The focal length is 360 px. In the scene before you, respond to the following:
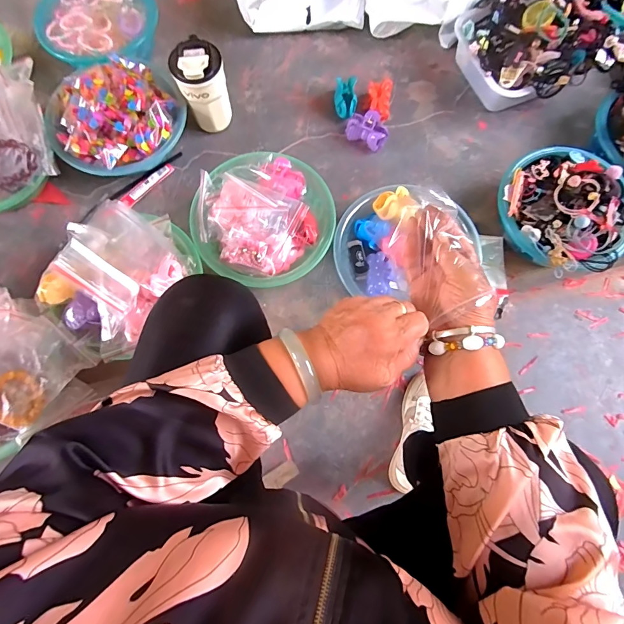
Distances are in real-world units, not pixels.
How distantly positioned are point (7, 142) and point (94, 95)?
6.26 inches

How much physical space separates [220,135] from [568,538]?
2.581 feet

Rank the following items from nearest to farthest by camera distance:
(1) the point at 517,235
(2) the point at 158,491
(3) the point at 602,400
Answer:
(2) the point at 158,491 → (1) the point at 517,235 → (3) the point at 602,400

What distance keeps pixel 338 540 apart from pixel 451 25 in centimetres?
91.1

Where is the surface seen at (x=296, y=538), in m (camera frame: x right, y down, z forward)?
(-0.010, 0.152, 0.244)

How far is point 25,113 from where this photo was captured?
62.1cm

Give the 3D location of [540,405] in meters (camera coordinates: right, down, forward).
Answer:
(0.507, 0.209, 0.810)

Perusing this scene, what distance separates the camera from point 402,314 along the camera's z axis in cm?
31.9

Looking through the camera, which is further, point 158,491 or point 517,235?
point 517,235

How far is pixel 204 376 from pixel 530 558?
0.891 feet

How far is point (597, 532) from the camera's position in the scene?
0.826 ft

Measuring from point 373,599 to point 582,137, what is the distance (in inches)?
35.83

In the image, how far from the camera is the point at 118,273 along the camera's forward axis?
546 millimetres

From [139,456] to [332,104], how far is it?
73.2cm

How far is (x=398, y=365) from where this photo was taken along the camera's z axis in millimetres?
322

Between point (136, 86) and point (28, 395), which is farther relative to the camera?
point (136, 86)

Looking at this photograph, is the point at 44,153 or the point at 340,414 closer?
the point at 44,153

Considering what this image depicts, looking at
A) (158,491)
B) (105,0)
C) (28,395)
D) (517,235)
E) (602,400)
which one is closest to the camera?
(158,491)

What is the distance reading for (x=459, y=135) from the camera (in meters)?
0.75

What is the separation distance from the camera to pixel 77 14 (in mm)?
678

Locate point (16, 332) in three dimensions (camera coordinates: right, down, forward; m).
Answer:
(-0.436, 0.031, 0.539)

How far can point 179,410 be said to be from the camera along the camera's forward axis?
0.946ft

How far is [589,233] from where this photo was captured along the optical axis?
0.57 meters
